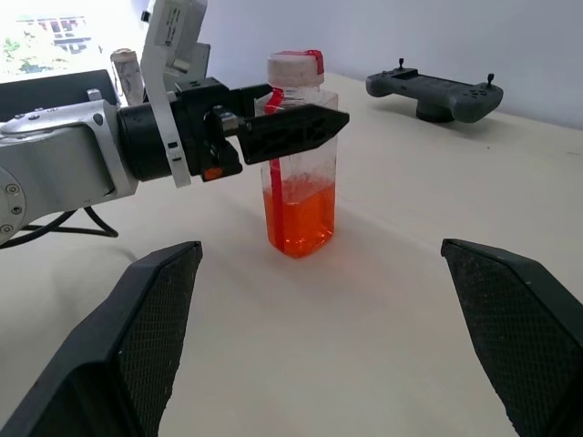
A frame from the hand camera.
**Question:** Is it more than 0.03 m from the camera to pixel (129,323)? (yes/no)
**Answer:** Yes.

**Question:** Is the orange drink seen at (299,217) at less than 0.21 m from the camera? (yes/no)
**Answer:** No.

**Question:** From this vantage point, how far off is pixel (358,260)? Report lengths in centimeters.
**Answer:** Roughly 30.4 cm.

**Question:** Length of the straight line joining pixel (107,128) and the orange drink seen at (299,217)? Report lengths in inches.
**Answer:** Roughly 6.0 in.

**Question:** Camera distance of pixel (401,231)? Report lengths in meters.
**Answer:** Roughly 0.336 m.

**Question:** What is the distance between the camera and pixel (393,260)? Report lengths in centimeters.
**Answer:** Roughly 30.2 cm.

